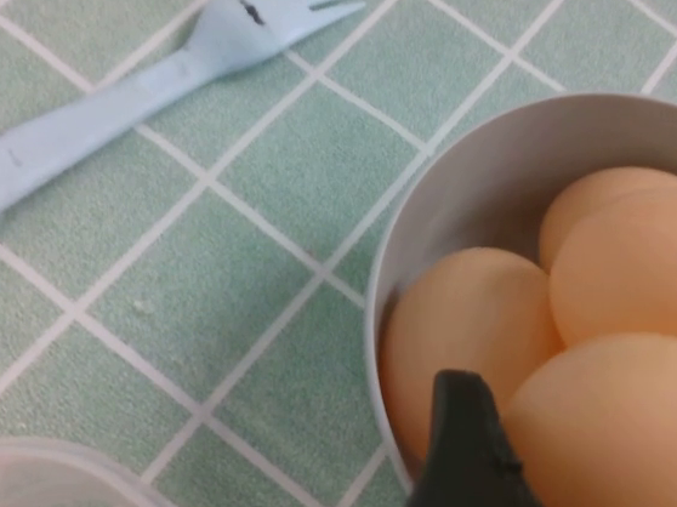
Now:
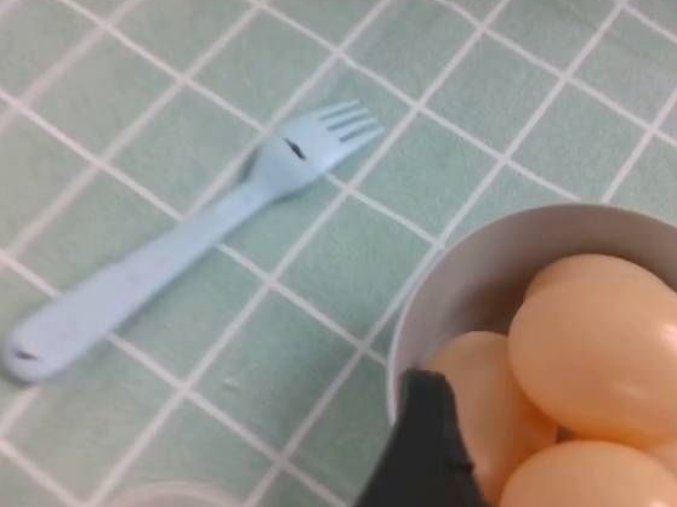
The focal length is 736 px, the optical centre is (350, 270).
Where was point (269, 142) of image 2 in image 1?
[218, 1]
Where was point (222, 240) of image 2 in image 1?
[145, 121]
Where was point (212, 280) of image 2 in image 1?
[127, 172]
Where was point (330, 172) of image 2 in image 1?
[294, 51]
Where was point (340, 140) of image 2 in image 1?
[310, 8]
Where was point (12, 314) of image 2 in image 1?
out of view
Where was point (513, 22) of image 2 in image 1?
out of view
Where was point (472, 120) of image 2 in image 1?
[475, 6]
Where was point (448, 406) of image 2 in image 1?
on the gripper
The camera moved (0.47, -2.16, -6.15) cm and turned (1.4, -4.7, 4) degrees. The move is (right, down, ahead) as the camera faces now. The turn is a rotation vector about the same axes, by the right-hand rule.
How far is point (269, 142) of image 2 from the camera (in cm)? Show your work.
Same point in image 1: (218, 1)
Lens distortion: small
Corrected for the turn = (218, 1) rotated by (-1.4, 4.7, -4) degrees = (263, 32)
Shift in y = 32 - 142 = -110 px
Pixels from centre = 32 - 270 = -238 px
Depth = (focal length × move down - pixels from centre × move ahead) / shift = (736 × (-2.16) - (-238) × (-6.15)) / (-110) = (-1589.76 - 1463.7) / (-110) = -3053.46 / (-110) = 27.8 cm
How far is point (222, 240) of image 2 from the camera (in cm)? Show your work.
Same point in image 1: (145, 121)
Lens distortion: small
Corrected for the turn = (145, 121) rotated by (-1.4, 4.7, -4) degrees = (200, 155)
Shift in y = 155 - 240 = -85 px
Pixels from centre = 155 - 270 = -115 px
Depth = (focal length × move down - pixels from centre × move ahead) / shift = (736 × (-2.16) - (-115) × (-6.15)) / (-85) = (-1589.76 - 707.25) / (-85) = -2297.01 / (-85) = 27.0 cm
